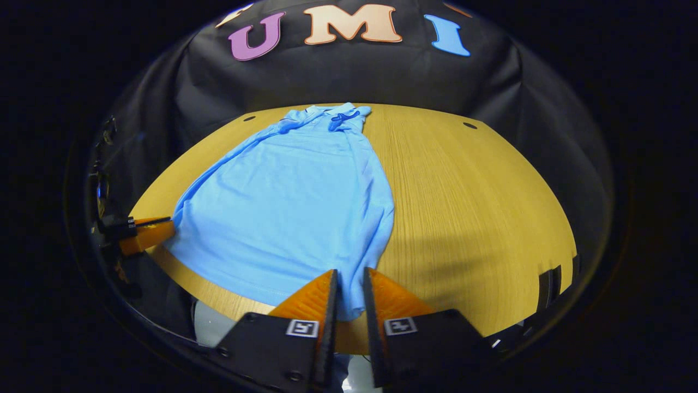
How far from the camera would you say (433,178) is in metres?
0.25

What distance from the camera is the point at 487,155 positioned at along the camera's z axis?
30.7cm

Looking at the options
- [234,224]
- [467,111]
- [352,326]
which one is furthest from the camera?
[467,111]

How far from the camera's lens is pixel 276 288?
0.14 meters

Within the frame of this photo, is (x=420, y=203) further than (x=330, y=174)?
No

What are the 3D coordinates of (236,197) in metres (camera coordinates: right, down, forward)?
(-0.176, -0.005, 0.231)

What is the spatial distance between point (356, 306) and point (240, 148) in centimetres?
41.3

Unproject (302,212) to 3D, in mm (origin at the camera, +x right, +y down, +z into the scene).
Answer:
(-58, 17, 211)

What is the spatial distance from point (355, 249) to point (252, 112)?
888 mm

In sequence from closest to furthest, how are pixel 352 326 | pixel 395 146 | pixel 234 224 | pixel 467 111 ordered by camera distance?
1. pixel 352 326
2. pixel 234 224
3. pixel 395 146
4. pixel 467 111

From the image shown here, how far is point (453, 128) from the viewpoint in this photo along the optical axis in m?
0.41

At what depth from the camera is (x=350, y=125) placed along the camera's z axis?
371 millimetres

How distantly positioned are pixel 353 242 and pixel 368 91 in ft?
2.16

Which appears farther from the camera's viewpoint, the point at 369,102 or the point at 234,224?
the point at 369,102

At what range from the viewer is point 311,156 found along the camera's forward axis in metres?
0.30

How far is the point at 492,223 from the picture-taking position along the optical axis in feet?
0.59

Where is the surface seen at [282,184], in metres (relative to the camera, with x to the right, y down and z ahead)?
(-0.102, -0.028, 0.249)

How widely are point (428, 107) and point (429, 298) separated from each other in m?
0.73

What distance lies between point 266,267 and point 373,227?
4.95 inches

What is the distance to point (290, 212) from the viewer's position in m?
0.21

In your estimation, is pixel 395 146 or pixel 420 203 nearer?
pixel 420 203

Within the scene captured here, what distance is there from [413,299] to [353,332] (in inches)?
2.78

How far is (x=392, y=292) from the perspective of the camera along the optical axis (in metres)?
0.10
